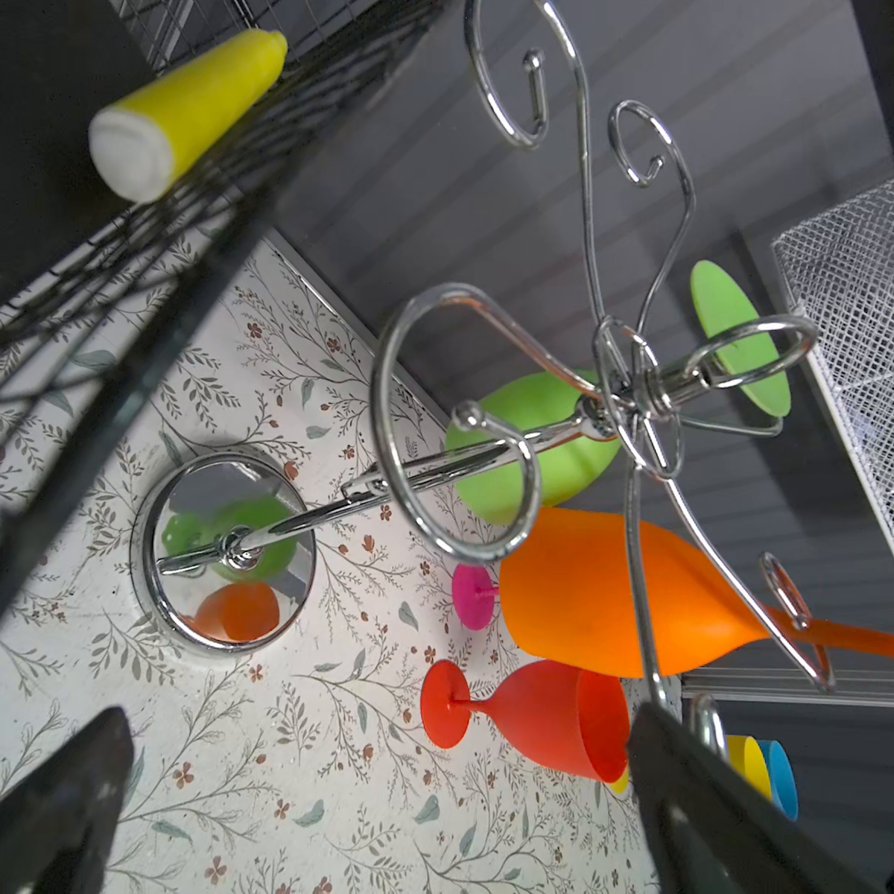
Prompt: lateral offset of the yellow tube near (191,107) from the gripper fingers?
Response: About 1.5in left.

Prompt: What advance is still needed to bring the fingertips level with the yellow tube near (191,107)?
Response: That'd be 2.6in.

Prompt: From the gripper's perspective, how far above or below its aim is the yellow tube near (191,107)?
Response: Move 4.0in up.

